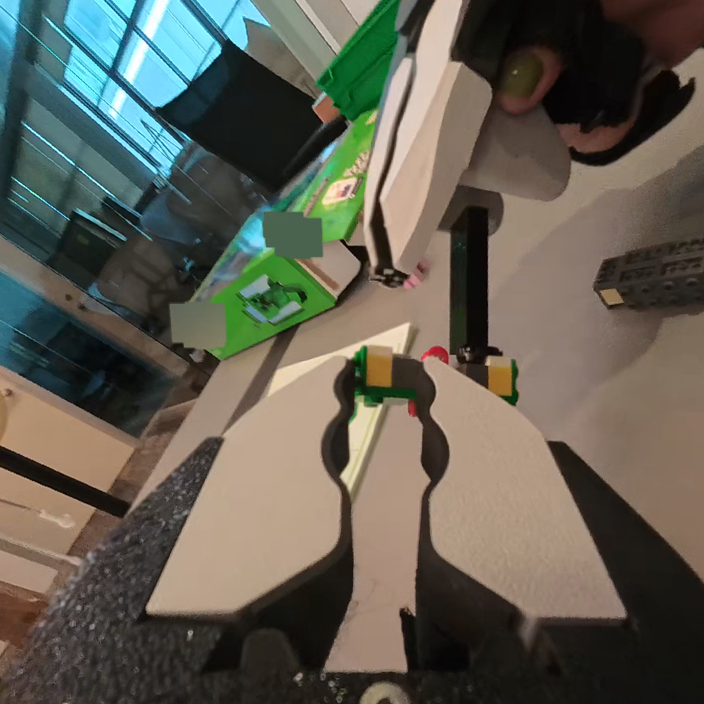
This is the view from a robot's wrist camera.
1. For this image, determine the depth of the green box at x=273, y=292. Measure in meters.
0.463 meters
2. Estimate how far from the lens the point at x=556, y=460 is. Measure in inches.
3.4 inches
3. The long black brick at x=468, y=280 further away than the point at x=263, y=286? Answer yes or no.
no
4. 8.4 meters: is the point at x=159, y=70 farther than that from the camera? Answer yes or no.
no
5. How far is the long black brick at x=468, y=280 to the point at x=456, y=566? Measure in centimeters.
10.4 centimeters
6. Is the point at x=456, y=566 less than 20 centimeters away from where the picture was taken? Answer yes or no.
yes
